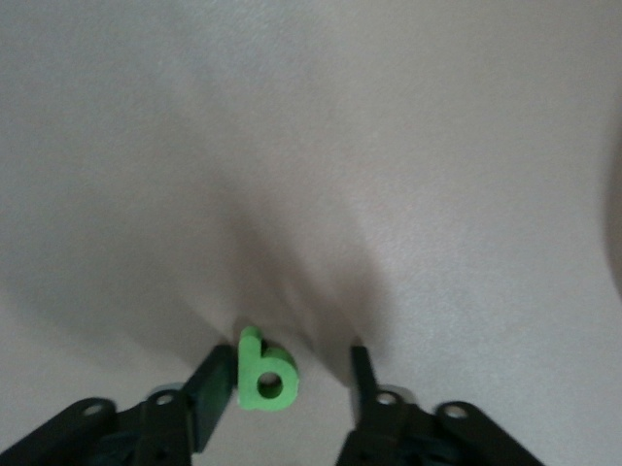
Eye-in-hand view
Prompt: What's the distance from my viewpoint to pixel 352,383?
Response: approximately 14.8 centimeters

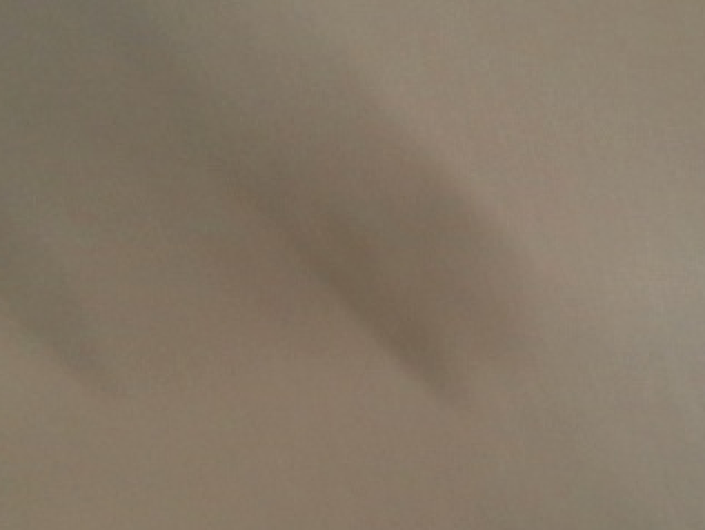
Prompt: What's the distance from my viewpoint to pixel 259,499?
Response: approximately 23.8 centimeters

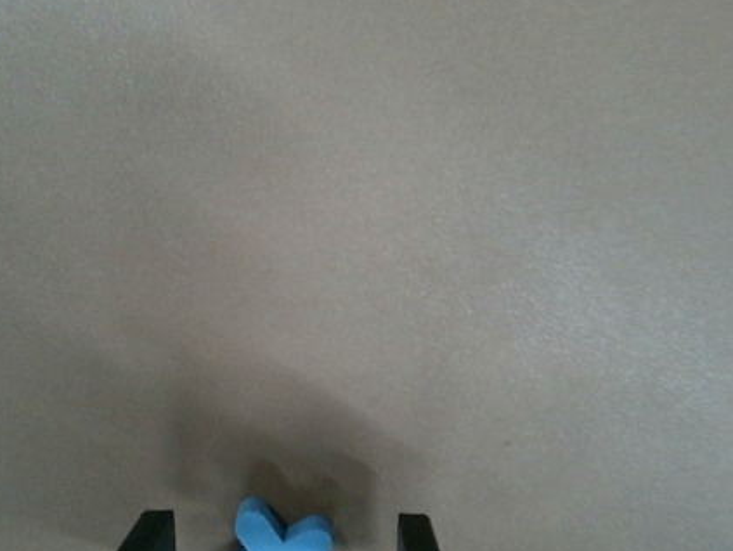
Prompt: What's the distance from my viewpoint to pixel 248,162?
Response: approximately 15.2 centimeters

